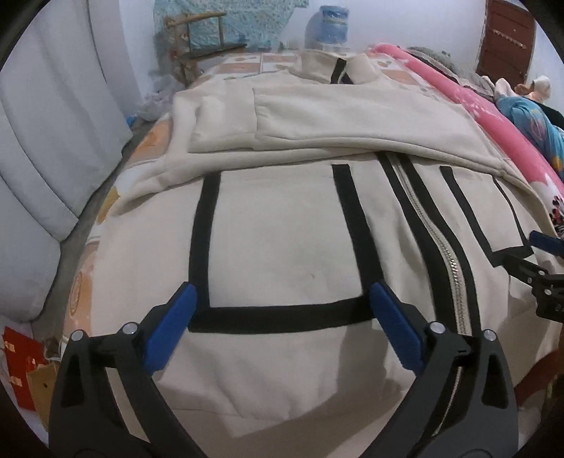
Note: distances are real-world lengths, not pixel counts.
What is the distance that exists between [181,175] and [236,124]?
74 mm

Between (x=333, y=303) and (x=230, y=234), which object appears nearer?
(x=333, y=303)

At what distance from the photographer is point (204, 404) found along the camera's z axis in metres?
0.079

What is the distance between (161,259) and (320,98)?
250 millimetres

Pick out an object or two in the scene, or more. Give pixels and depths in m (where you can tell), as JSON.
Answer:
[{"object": "cream jacket", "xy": [282, 240], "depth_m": 0.137}, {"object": "water dispenser bottle", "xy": [327, 21]}, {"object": "bed", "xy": [147, 140], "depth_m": 0.223}, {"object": "wooden chair", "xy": [201, 39]}]

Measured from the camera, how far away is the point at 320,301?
4.47 inches

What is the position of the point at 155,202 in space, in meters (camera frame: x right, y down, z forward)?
(-0.104, -0.018, 0.155)

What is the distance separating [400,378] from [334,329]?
2.02 inches

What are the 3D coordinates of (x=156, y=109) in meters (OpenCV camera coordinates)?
(-0.893, -0.816, 1.187)

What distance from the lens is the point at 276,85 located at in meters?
0.248

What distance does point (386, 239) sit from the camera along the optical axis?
0.135 metres

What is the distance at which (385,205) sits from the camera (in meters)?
0.152

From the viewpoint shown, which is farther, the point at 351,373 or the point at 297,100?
the point at 297,100

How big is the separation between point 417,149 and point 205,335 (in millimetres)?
238

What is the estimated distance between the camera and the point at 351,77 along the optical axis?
293mm

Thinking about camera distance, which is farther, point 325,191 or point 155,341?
point 325,191

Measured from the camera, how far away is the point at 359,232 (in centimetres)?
13.9

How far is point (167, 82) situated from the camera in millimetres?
1294
